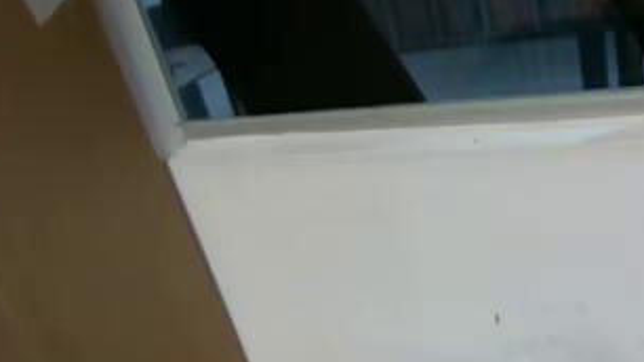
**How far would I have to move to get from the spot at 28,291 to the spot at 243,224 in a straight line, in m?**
0.220 m

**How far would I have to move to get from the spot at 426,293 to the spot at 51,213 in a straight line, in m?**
0.360 m

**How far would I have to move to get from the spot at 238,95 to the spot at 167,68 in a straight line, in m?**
0.089 m

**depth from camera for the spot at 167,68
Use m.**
0.781 m

